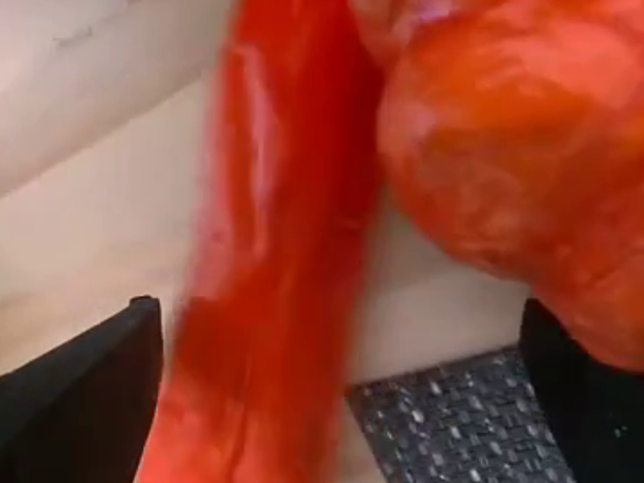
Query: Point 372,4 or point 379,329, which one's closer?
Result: point 372,4
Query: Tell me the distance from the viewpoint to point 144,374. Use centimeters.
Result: roughly 9.3 centimeters
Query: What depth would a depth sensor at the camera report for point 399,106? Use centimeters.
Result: roughly 7.2 centimeters
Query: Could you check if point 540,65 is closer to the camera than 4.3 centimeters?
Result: no
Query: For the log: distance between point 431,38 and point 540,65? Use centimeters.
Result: roughly 1.4 centimeters
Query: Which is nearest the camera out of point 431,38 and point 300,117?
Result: point 431,38
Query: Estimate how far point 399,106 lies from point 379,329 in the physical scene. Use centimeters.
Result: roughly 7.0 centimeters
